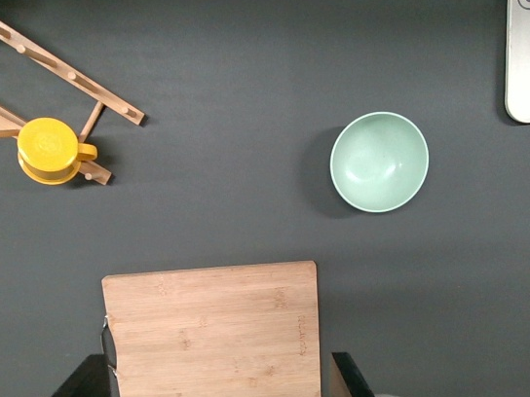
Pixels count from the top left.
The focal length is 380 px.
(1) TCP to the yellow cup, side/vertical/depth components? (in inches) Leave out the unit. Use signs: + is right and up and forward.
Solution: [-8.8, 5.3, 11.9]
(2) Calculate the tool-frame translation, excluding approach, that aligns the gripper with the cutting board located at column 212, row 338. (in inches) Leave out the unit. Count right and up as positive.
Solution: [-1.6, -5.5]
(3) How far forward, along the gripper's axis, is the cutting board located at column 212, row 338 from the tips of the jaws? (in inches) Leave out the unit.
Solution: 16.7
